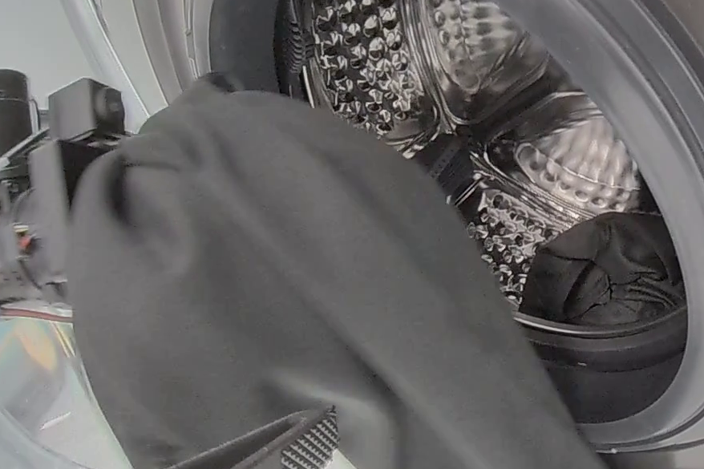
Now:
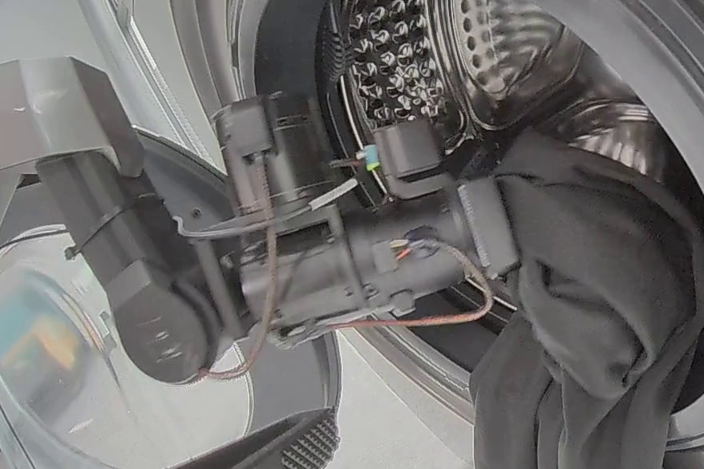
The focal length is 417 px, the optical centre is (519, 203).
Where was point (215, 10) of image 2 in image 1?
out of view
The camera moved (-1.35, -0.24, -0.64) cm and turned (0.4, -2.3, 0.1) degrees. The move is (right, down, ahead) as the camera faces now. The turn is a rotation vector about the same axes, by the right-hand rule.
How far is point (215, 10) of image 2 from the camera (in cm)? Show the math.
Match in image 1: out of view, so can't triangulate
Estimated depth: about 19.0 cm
